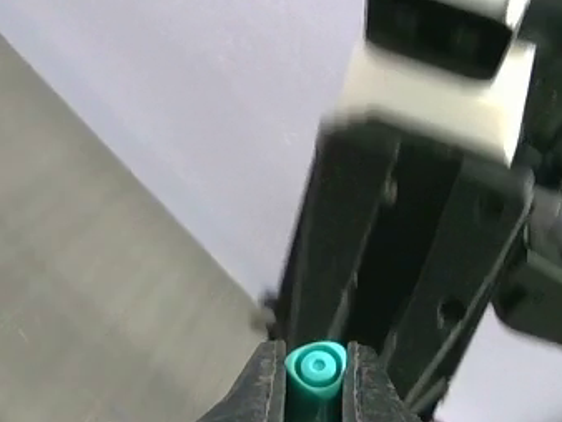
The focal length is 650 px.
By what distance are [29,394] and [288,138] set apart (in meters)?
0.375

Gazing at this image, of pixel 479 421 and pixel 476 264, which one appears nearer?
pixel 476 264

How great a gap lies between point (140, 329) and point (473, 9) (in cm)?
42.3

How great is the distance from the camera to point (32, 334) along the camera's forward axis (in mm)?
449

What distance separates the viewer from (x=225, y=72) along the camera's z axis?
67.5 cm

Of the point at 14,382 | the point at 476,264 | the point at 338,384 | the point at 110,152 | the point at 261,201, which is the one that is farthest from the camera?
the point at 261,201

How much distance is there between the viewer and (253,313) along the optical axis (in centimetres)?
66.9

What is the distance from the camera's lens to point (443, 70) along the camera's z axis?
19.9 centimetres

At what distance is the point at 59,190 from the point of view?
56.7cm

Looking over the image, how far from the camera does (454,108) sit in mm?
201

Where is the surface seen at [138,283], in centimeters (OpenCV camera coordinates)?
(-12.2, 6.3, 56.8)

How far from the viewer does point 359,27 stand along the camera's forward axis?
2.089 feet

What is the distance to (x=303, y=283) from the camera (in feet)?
0.632

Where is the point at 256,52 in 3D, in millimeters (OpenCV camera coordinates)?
(-23, -154, 662)

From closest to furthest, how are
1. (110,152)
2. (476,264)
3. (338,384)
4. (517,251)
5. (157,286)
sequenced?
(338,384)
(476,264)
(517,251)
(157,286)
(110,152)

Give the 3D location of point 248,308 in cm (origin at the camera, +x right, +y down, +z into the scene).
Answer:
(-3.3, 10.2, 67.6)

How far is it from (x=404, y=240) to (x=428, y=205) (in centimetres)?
1.3

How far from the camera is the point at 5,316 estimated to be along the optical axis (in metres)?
0.442

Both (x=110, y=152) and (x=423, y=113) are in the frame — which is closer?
(x=423, y=113)

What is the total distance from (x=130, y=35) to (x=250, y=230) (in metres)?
0.233

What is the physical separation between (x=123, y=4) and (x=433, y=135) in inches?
21.10

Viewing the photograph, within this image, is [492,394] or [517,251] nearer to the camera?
[517,251]

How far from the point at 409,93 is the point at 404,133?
0.53 inches
